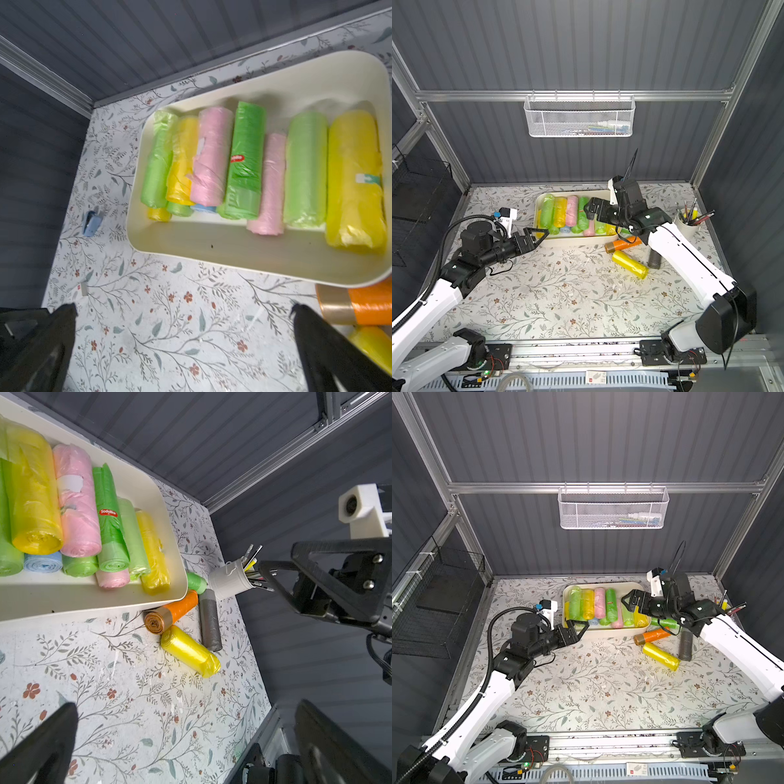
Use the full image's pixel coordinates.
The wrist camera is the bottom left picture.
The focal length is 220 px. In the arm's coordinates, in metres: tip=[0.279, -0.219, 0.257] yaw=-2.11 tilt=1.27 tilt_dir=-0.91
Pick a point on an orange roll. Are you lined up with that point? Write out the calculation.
Orange roll: pixel (173, 613)
Going straight down, the gripper lands at: (6, 738)
Offset right in the picture: about 0.186 m
Offset up in the picture: about 0.196 m
Picture right, in the arm's axes = (cos(yaw), sin(yaw)) = (cos(-2.11), sin(-2.11)) = (-0.513, -0.858)
Picture up, in the arm's axes = (-sin(yaw), cos(yaw)) = (0.858, -0.513)
Move = offset right * picture right + offset up * picture up = 0.186 * (-0.513, -0.858) + 0.196 * (0.858, -0.513) = (0.073, -0.260) m
Goal = tip + move = (0.279, -0.219) + (0.073, -0.260) = (0.352, -0.479) m
Distance to move = sqrt(0.073^2 + (-0.260)^2) = 0.270 m
Lined up (within 0.02 m)? 0.270 >= 0.02, so no
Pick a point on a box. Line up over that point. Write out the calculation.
Box: pixel (34, 598)
Going straight down, the gripper lands at: (6, 738)
Offset right in the picture: about -0.028 m (measured parallel to the ground, though from here the point appears right of the landing spot)
Offset up in the picture: about 0.139 m
Picture right, in the arm's axes = (cos(yaw), sin(yaw)) = (cos(-2.11), sin(-2.11)) = (-0.513, -0.858)
Picture up, in the arm's axes = (-sin(yaw), cos(yaw)) = (0.858, -0.513)
Move = offset right * picture right + offset up * picture up = -0.028 * (-0.513, -0.858) + 0.139 * (0.858, -0.513) = (0.134, -0.047) m
Goal = tip + move = (0.279, -0.219) + (0.134, -0.047) = (0.413, -0.266) m
Distance to move = sqrt(0.134^2 + (-0.047)^2) = 0.142 m
Lined up to begin with (within 0.02 m)? 0.142 >= 0.02, so no
